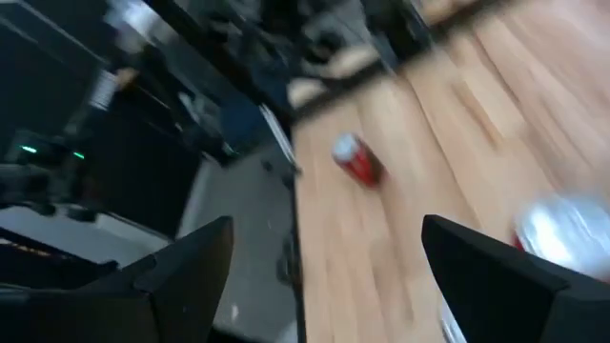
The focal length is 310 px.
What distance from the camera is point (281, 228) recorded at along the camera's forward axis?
1.889 metres

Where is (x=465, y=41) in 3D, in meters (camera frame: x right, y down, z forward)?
(0.355, -0.288, 0.664)

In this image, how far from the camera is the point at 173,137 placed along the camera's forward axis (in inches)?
114.16

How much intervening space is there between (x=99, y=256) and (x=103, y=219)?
0.942 ft

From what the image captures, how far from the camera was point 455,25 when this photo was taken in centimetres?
69.6

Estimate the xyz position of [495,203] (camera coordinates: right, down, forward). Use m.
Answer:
(0.299, 0.046, 0.474)

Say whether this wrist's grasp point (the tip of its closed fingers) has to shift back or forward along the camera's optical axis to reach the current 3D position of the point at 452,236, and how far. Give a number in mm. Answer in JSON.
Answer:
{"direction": "back", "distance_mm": 21}

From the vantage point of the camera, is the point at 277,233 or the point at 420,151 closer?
the point at 420,151

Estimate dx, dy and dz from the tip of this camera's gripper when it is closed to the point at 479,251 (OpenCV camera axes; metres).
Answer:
(0.034, 0.001, -0.032)

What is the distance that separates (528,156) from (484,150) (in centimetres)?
6.4

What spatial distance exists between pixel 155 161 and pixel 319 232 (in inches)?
96.28

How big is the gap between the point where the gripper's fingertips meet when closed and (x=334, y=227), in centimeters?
53.5

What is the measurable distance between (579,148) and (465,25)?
384mm

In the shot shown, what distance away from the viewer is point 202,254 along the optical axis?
0.079m

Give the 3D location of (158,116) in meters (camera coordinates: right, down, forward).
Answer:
(-1.327, -0.529, 2.847)

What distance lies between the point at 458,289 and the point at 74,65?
304.9 cm

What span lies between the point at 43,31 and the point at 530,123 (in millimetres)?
3059

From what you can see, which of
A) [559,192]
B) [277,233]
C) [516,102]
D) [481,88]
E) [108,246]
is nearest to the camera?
[559,192]

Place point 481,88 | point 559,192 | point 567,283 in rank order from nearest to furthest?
point 567,283 < point 559,192 < point 481,88

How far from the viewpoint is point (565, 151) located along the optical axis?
0.451 metres

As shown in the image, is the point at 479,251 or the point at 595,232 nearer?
the point at 479,251

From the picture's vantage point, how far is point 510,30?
610 mm

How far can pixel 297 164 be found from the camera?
79.6cm

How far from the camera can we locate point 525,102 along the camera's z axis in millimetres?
522

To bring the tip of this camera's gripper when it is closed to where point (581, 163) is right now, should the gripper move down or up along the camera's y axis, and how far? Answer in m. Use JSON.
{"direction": "up", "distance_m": 0.033}

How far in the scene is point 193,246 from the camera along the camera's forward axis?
0.079m
